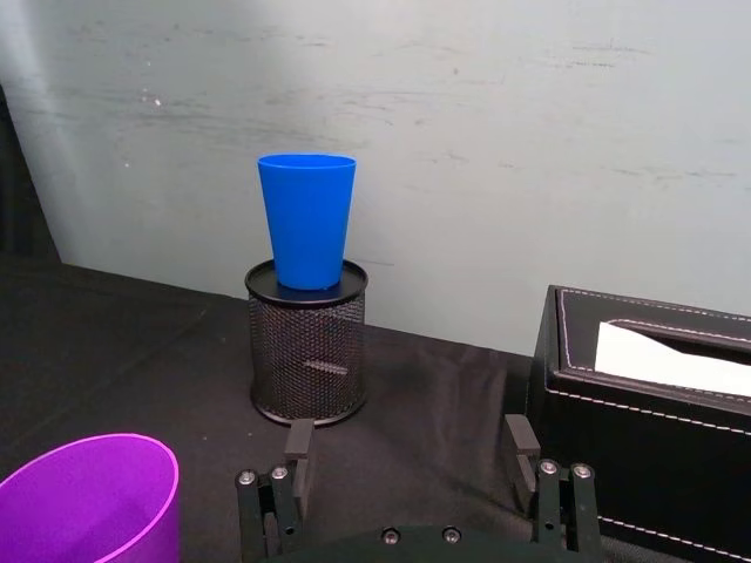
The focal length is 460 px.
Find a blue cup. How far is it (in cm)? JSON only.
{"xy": [308, 221], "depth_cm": 28.0}
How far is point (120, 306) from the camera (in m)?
0.475
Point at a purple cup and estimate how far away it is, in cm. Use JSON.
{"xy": [88, 497], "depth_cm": 18.8}
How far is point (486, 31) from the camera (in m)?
0.600
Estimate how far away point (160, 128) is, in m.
0.794
